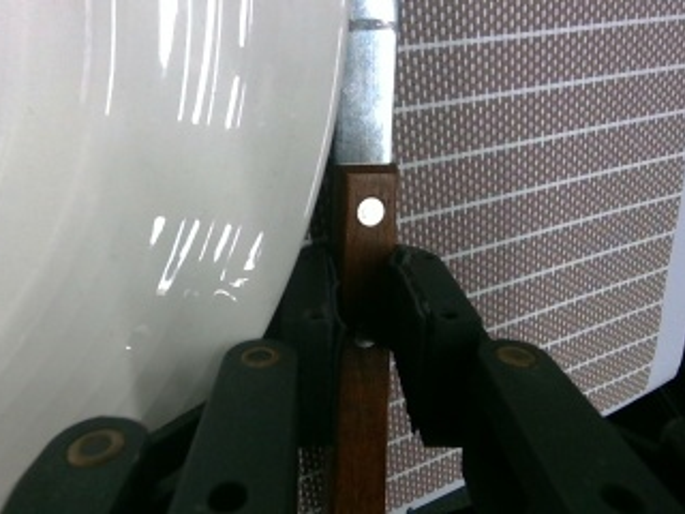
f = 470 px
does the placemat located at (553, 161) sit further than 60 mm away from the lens yep
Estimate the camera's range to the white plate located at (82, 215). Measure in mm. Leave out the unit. 60
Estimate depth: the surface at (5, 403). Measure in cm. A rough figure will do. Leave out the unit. 6
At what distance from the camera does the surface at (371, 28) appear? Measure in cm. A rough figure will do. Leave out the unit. 8
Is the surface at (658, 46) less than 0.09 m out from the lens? nope
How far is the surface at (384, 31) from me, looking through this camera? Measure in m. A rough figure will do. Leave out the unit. 0.08
